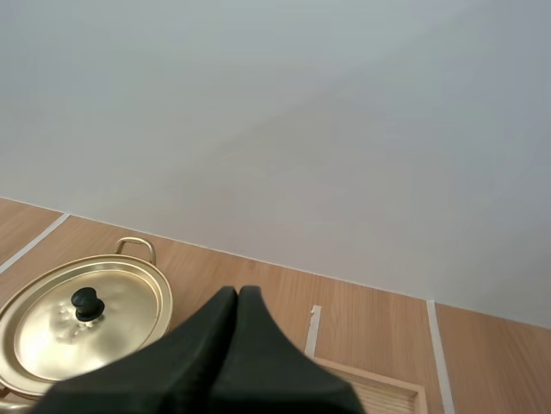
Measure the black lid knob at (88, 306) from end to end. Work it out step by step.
Actual size ≈ 3.3 cm
Edges: (82, 288), (92, 318)
Size in the image = √((92 - 82)² + (318 - 288)²) = 32 px
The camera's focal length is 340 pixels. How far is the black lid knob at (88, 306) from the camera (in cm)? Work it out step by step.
Depth = focal length · actual size / size in the image = 340 · 3.3 / 32 = 35.1 cm
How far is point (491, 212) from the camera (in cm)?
39.7
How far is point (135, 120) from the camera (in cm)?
43.5
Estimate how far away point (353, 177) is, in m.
0.412
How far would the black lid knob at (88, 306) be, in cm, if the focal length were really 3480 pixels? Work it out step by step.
Depth = focal length · actual size / size in the image = 3480 · 3.3 / 32 = 358.9 cm
